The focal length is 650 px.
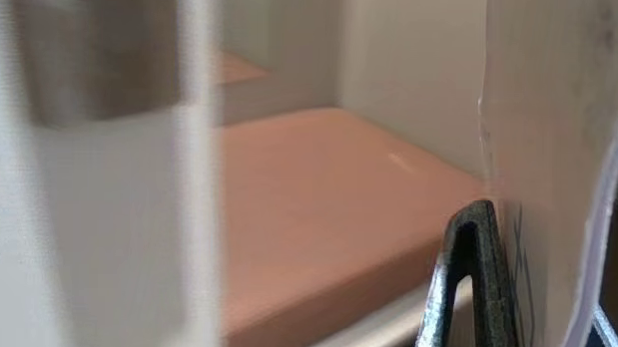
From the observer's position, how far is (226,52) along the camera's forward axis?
1.23m

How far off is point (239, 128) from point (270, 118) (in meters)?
0.07

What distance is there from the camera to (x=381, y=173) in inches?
40.73

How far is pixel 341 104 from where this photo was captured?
1286 millimetres

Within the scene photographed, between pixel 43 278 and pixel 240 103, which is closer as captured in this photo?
pixel 43 278

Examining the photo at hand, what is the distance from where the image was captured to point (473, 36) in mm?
1007

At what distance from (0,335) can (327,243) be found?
0.51 meters

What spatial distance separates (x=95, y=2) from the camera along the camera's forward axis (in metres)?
0.32

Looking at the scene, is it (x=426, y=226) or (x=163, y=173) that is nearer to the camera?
(x=163, y=173)

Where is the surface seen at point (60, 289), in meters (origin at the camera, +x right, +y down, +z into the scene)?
(-0.131, 0.064, 0.379)

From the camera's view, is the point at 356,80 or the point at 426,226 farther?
the point at 356,80

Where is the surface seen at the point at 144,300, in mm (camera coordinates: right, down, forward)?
(-98, 79, 420)

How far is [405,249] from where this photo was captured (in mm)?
860

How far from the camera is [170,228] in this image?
41.3cm

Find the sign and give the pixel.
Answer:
[570, 111]

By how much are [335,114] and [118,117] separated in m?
0.91

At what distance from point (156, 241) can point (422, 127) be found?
794 millimetres

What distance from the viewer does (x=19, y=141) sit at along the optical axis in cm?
33.7
